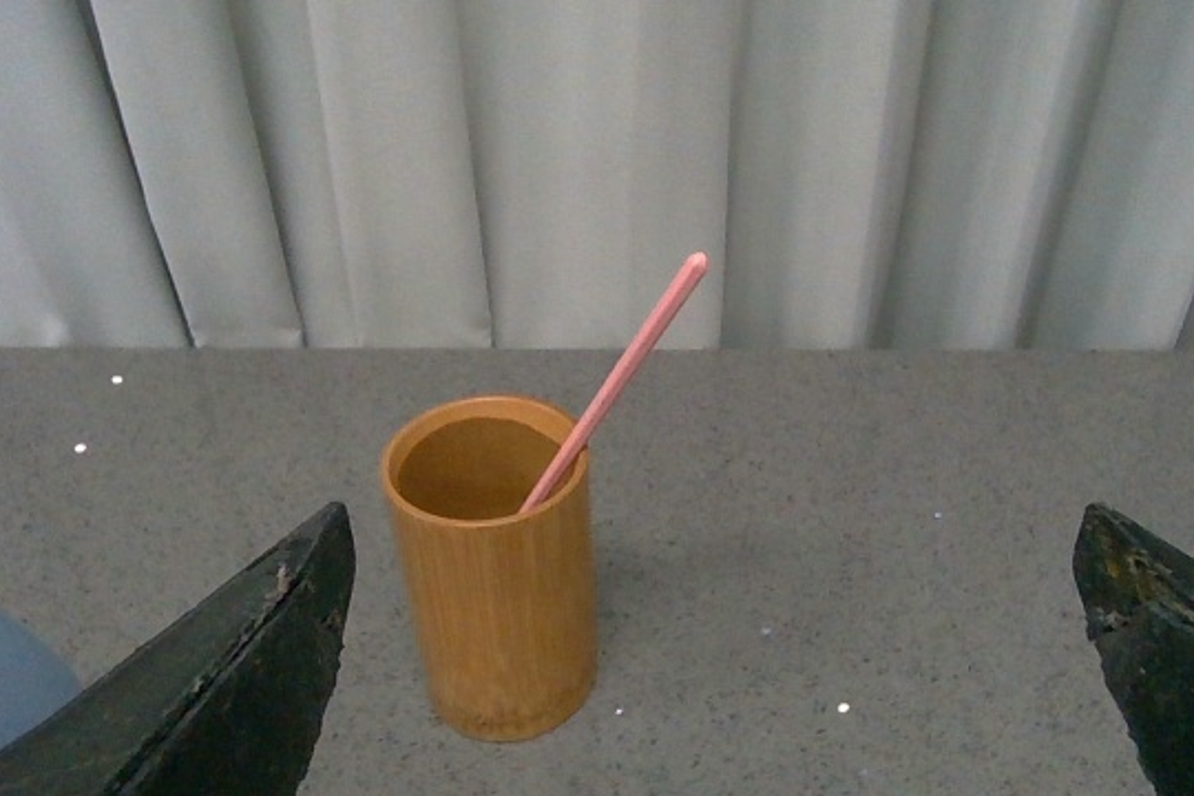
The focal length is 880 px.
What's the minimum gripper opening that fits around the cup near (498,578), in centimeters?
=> 7.3 cm
